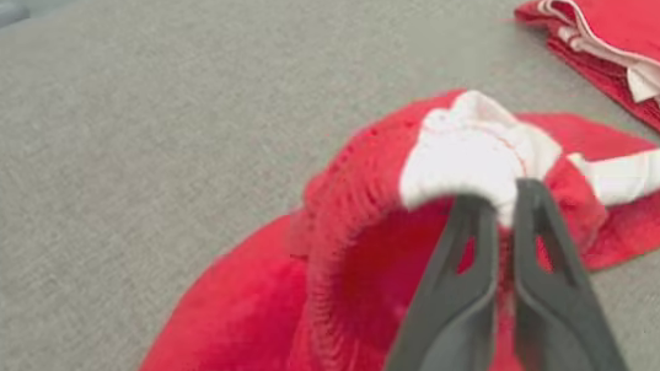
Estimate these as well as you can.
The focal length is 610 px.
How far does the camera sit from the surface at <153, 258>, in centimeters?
around 25.1 centimeters
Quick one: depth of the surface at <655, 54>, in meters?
around 0.291 meters
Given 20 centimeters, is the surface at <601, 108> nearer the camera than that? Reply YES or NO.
NO
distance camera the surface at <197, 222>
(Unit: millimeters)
around 263 millimeters
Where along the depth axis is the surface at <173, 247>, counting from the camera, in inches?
around 10.0 inches
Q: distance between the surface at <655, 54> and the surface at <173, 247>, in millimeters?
around 253 millimeters
